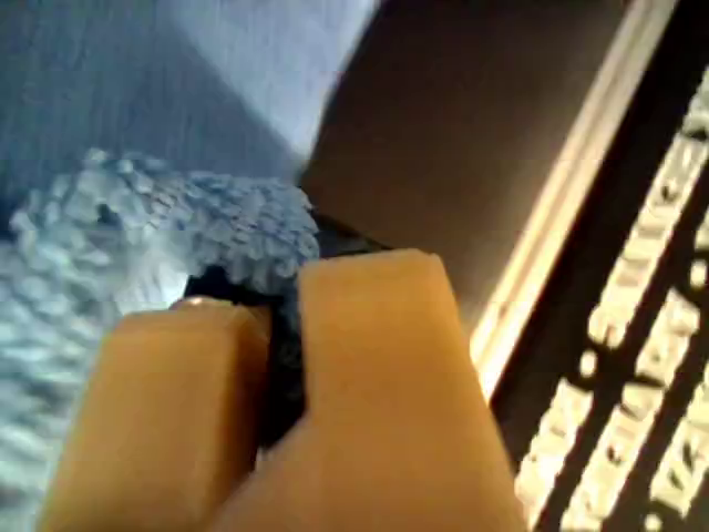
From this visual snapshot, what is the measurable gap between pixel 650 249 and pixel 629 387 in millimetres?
112

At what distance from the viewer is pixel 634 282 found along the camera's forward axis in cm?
45.3

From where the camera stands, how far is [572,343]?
46.8cm

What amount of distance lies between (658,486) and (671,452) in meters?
0.027

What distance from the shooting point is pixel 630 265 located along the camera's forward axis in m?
0.456

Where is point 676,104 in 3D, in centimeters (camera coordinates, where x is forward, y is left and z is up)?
(44.7, -25.2, 14.7)

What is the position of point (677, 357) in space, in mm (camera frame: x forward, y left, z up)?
(433, -245, -55)

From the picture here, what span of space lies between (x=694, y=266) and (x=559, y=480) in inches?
7.93

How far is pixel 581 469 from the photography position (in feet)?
1.468

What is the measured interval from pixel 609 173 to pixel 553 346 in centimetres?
15.1

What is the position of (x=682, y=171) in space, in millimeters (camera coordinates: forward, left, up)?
(445, -256, 93)

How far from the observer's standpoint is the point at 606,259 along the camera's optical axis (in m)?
0.463

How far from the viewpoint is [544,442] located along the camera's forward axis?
46.3 centimetres

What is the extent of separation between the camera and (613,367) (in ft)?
1.483

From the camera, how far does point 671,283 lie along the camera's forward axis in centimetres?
44.2

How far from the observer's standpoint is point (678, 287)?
439mm

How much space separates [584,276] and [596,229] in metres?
0.040

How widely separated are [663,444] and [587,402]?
0.203 feet
